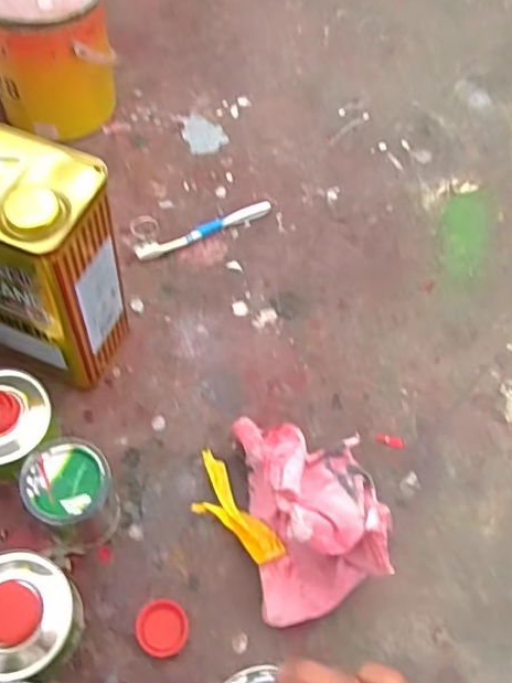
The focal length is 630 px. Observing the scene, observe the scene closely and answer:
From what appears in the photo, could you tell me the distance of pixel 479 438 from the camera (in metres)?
0.690

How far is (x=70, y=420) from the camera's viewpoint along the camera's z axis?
26.11 inches

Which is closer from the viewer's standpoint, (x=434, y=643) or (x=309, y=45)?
(x=434, y=643)

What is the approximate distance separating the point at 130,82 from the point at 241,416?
0.559 meters

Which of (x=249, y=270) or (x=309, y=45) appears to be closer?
(x=249, y=270)

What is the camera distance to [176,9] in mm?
1039

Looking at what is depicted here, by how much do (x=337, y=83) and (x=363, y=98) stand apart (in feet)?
0.165

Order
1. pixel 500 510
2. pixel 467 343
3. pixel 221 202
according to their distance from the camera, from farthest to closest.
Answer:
1. pixel 221 202
2. pixel 467 343
3. pixel 500 510

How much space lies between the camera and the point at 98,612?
0.574m

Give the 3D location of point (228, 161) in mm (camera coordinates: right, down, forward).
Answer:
(-38, -248, 872)

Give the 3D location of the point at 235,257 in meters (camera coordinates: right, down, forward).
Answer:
(-0.027, -0.105, 0.793)

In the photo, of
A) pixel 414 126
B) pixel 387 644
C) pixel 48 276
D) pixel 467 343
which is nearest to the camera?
pixel 48 276

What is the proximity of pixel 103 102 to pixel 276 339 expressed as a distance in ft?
1.380

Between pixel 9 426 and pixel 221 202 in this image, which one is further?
pixel 221 202

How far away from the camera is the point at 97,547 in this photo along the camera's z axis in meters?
0.596

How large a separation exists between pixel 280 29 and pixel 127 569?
864 millimetres

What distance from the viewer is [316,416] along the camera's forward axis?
27.47 inches

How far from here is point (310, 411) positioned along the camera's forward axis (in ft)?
2.297

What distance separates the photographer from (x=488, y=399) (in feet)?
2.346

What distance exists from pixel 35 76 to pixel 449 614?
766 mm

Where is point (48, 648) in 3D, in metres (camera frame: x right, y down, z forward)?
(-0.176, 0.259, 0.515)

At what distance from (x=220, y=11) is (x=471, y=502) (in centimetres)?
85.3

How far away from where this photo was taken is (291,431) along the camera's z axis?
0.603m
